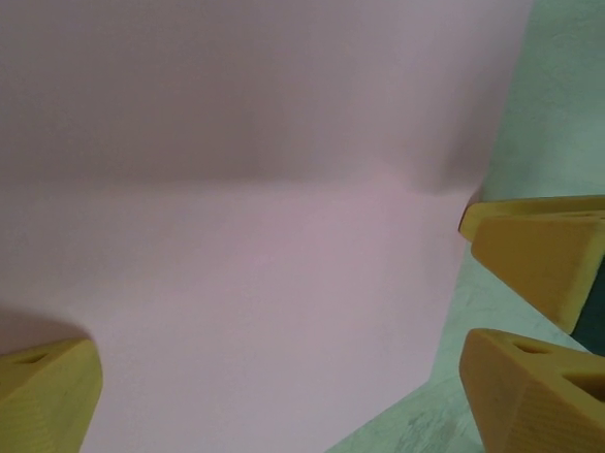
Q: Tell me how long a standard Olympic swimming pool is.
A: A standard Olympic swimming pool is 50 metres long.
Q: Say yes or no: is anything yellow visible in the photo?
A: Yes, there are yellow parts at the edges of the photo.
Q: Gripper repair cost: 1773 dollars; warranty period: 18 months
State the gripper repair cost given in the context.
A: The gripper repair cost is 1773 dollars.
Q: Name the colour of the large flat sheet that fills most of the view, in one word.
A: Pink
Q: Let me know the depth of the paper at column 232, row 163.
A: Its depth is about 100 mm.
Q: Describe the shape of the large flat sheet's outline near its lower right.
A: Straight edges meeting at a corner
